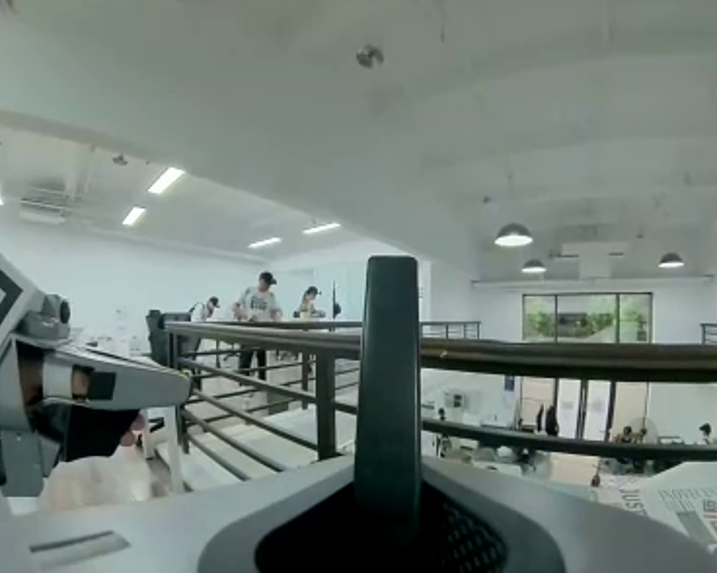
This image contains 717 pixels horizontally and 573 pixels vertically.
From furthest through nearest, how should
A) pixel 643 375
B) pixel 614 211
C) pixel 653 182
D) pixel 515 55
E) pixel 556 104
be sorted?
pixel 614 211
pixel 653 182
pixel 556 104
pixel 515 55
pixel 643 375

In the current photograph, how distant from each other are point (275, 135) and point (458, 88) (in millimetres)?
1998

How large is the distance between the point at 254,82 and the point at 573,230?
18.889ft

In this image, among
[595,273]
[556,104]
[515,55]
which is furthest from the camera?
[595,273]

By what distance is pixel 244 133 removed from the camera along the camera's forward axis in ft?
7.68

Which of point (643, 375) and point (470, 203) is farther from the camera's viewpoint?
point (470, 203)

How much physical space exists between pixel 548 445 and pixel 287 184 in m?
2.88

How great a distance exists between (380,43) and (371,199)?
69.98 inches

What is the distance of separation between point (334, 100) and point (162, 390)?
3.33 meters

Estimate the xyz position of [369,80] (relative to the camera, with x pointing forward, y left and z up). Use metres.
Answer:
(2.809, -0.070, 2.189)

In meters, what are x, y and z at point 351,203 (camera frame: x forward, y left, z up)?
(3.460, 0.090, 0.988)

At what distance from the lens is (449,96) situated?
291.8cm

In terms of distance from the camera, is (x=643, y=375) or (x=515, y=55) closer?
(x=643, y=375)

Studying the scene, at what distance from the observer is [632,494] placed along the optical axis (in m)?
0.27

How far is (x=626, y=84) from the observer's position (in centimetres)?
202.5

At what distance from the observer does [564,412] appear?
17.820 feet

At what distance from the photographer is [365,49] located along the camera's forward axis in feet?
5.92

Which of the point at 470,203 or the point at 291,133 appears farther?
the point at 470,203

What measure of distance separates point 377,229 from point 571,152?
2.92 m

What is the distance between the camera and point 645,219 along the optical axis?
153.20 inches

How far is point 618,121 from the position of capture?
249.3 centimetres

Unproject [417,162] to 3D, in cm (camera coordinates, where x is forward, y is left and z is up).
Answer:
(412.9, -84.7, 184.3)

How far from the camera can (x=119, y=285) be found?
5.12 m
